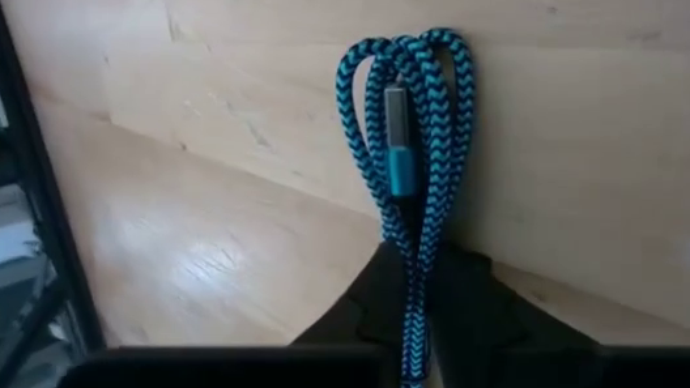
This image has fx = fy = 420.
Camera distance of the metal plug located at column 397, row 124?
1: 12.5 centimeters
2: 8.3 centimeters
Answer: 2
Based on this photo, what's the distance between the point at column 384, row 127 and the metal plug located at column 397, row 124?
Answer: 0.5 centimeters
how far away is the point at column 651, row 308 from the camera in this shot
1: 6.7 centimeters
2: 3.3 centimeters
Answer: 1
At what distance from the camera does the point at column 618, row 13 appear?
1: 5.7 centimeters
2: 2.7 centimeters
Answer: 1
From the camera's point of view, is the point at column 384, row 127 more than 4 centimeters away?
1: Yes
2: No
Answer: 1
